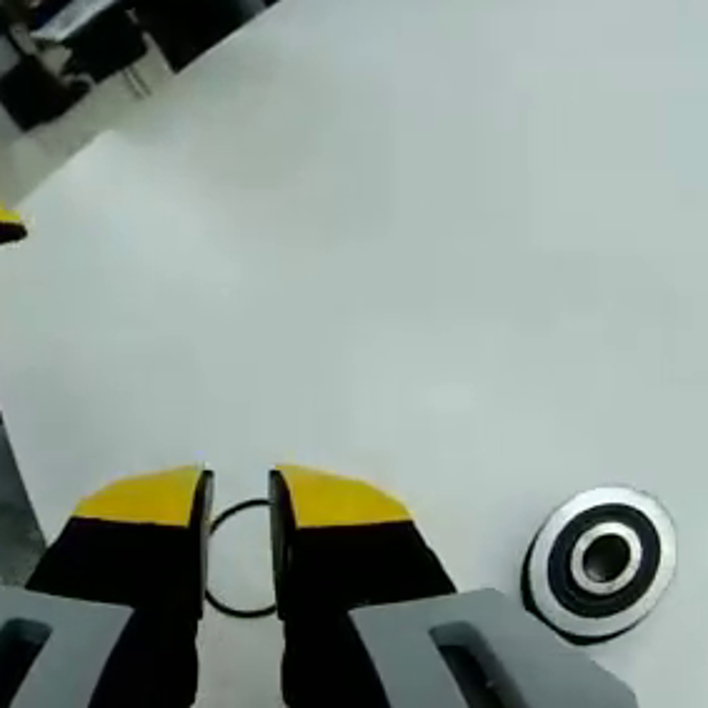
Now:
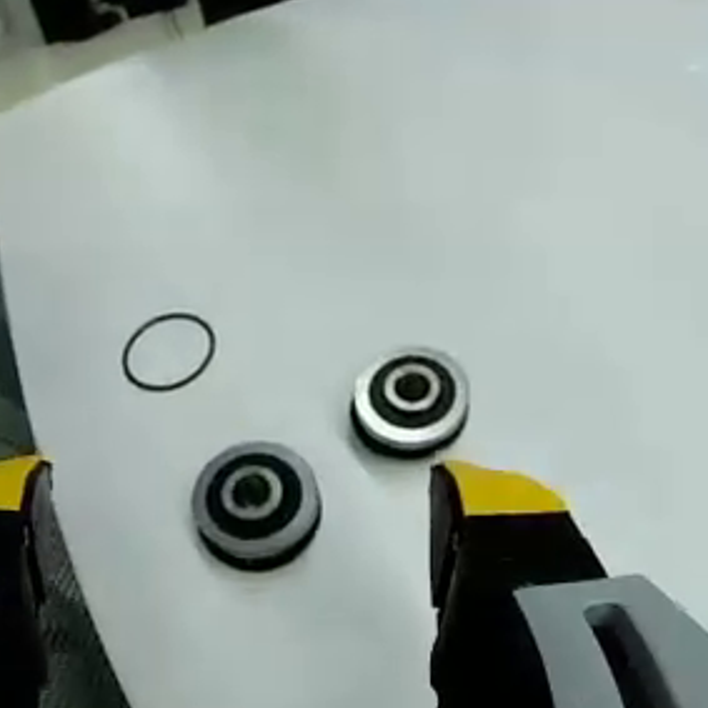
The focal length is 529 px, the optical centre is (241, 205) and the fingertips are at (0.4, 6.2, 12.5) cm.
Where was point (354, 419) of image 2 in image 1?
[527, 600]
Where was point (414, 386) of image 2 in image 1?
[608, 556]
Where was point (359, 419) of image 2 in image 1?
[535, 602]
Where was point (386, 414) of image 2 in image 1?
[574, 601]
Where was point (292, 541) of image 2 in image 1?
out of view
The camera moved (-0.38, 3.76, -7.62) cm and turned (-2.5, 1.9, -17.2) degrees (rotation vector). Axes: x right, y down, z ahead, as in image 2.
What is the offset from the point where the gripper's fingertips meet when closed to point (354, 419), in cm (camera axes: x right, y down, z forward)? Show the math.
Match in image 1: (527, 600)
Lens distortion: too large to triangulate
Depth ≈ 17.5 cm
Right of the camera ≈ 4.0 cm
Down from the camera ≈ 7.6 cm
Offset = (right, down, depth) - fingertips = (4.0, 7.6, 17.5) - (0.4, 6.2, 12.5) = (3.6, 1.4, 5.0) cm
Would the fingertips close on that exact spot? no
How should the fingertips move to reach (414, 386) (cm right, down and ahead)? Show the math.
Match in image 1: (608, 556)
Lens distortion: too large to triangulate
Depth ≈ 17.2 cm
Right of the camera ≈ 6.1 cm
Down from the camera ≈ 6.4 cm
Offset = (right, down, depth) - fingertips = (6.1, 6.4, 17.2) - (0.4, 6.2, 12.5) = (5.7, 0.2, 4.7) cm
Would the fingertips close on that exact spot? no
